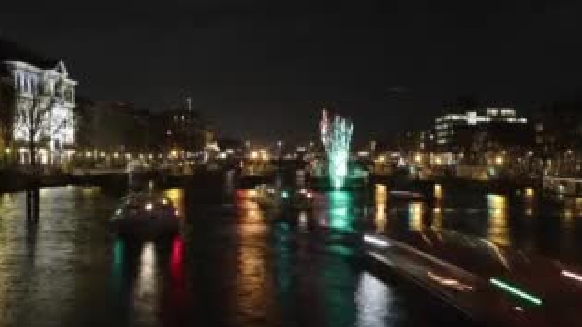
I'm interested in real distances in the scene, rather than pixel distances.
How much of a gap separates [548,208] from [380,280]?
1498 inches

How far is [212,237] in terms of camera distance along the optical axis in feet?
101

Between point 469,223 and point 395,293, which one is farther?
point 469,223

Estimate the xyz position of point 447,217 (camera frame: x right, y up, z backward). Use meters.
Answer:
(7.65, -2.66, -44.01)

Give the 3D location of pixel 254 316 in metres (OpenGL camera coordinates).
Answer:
(-0.60, -2.55, -15.15)

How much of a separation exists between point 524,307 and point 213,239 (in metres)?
19.4

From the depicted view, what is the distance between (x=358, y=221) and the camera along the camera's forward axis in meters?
39.7

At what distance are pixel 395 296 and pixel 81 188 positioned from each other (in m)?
63.1

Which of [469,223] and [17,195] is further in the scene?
[17,195]

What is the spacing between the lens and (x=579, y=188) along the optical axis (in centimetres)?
7373

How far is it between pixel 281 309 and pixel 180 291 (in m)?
3.00

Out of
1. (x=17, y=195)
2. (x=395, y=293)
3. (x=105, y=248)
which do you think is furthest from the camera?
(x=17, y=195)

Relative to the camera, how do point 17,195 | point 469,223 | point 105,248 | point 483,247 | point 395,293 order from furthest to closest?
point 17,195 → point 469,223 → point 105,248 → point 395,293 → point 483,247

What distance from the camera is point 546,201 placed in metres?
65.7

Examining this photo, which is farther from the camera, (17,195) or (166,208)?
(17,195)

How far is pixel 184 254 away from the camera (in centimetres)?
2526

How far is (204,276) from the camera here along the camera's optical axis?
803 inches

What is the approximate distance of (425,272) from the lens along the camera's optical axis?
50.8 ft

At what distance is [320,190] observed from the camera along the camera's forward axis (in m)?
76.8

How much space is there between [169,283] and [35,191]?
81.8 feet

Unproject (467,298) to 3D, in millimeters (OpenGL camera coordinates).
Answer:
(2573, -1970, -13113)

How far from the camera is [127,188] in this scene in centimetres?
7518

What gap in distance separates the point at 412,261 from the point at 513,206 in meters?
41.9
